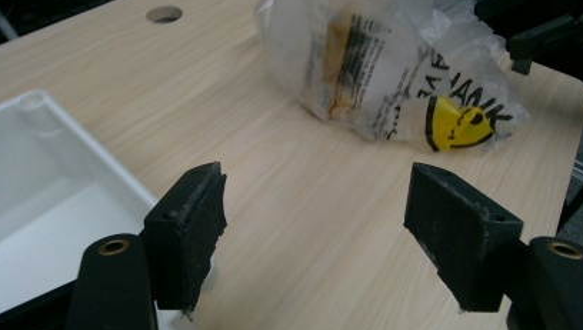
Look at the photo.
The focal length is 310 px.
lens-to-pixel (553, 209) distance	0.28 m
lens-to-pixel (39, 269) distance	0.22 m
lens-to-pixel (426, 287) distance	0.23 m
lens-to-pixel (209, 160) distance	0.29 m
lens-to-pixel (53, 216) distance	0.24 m
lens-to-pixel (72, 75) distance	0.35 m
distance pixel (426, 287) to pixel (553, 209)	0.15 m
